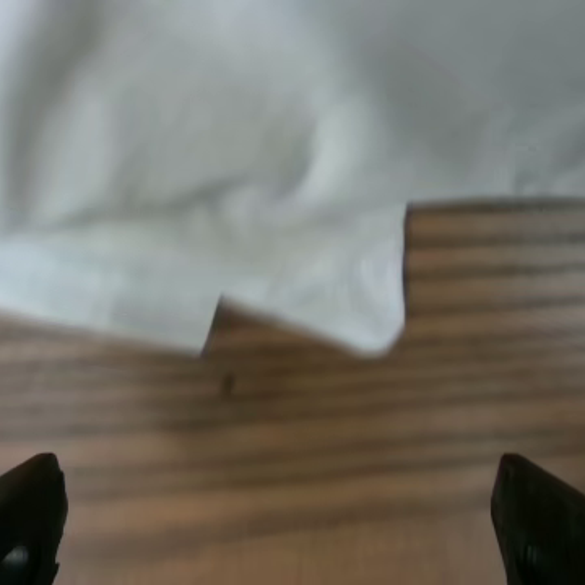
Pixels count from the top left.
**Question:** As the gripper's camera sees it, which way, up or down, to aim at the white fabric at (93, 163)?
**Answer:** Up

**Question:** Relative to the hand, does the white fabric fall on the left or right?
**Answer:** Left

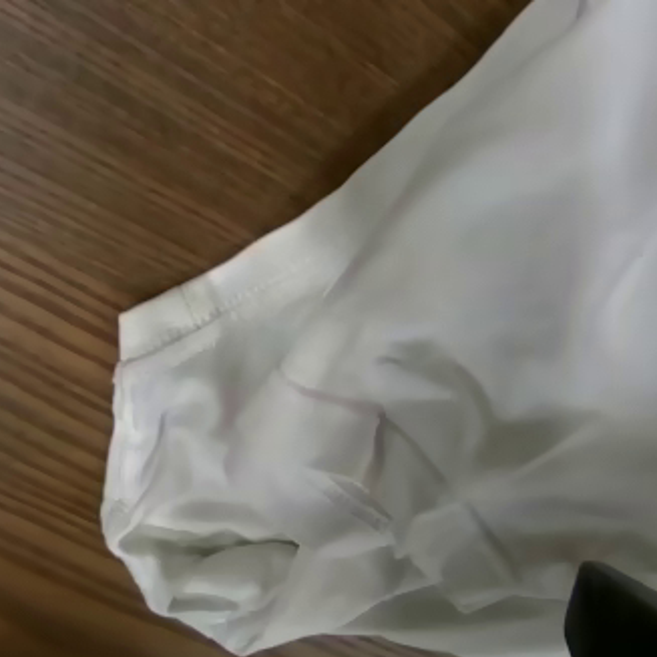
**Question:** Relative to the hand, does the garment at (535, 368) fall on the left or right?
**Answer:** Right

